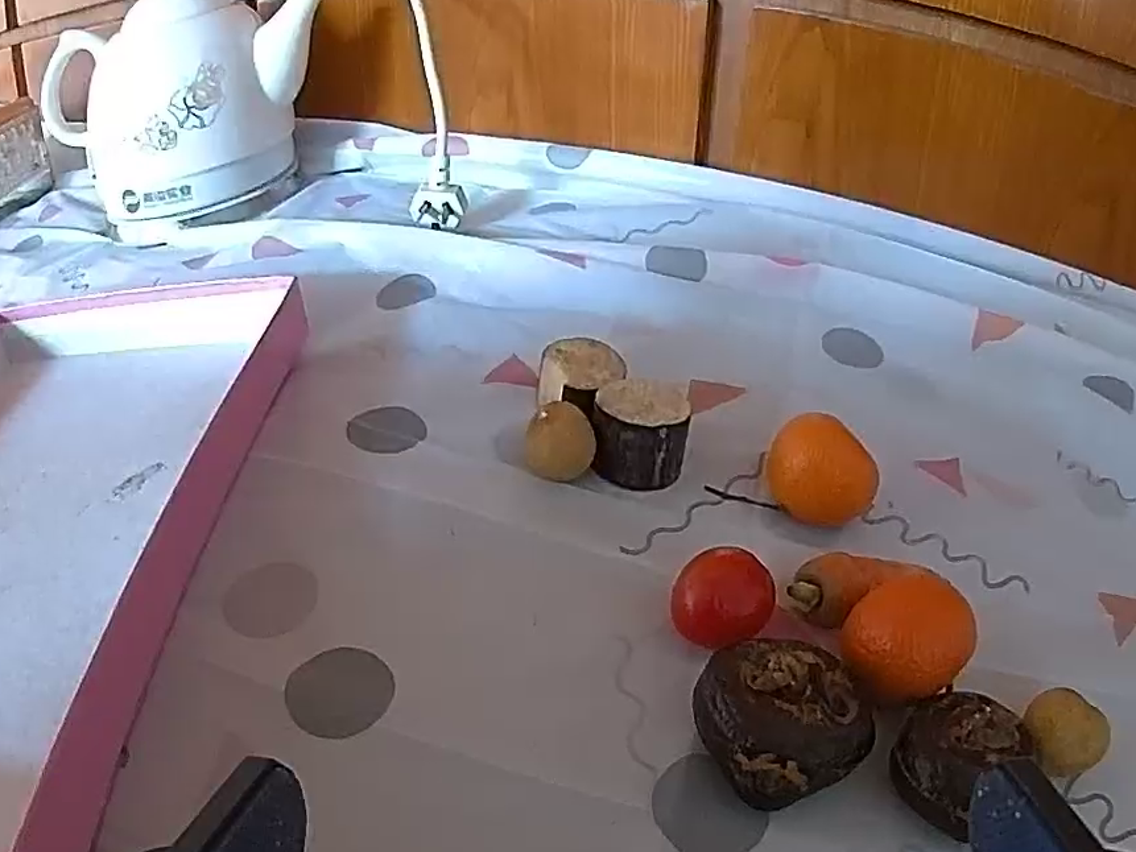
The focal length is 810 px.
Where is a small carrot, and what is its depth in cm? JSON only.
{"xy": [825, 587], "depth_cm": 23.8}
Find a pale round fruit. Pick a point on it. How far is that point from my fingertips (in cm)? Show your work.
Where the fingertips would meet: pixel (641, 743), depth: about 12.9 cm
Pale round fruit: pixel (561, 438), depth: about 27.3 cm
Forward = object depth - fingertip depth = 27.3 - 12.9 = 14.4 cm
Right of the fingertips: about -2.6 cm
Down from the fingertips: about -6.4 cm
Distance = sqrt(forward^2 + right^2 + down^2) = sqrt(14.4^2 + (-2.6)^2 + (-6.4)^2) = 16.0 cm
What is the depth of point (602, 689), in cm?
21.7
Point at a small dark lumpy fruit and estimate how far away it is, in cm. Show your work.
Location: (781, 711)
Edges: (734, 645), (827, 786)
Apparent size = sqrt((827 - 734)^2 + (786 - 645)^2) = 169 px
True size: about 4.3 cm
Depth = focal length * true size / apparent size = 810 * 4.3 / 169 = 20.6 cm
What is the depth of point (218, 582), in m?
0.23
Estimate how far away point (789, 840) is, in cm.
18.6
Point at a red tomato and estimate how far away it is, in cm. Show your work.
Location: (722, 599)
Edges: (683, 637), (759, 560)
Apparent size = sqrt((759 - 683)^2 + (637 - 560)^2) = 108 px
True size: about 3.1 cm
Depth = focal length * true size / apparent size = 810 * 3.1 / 108 = 23.2 cm
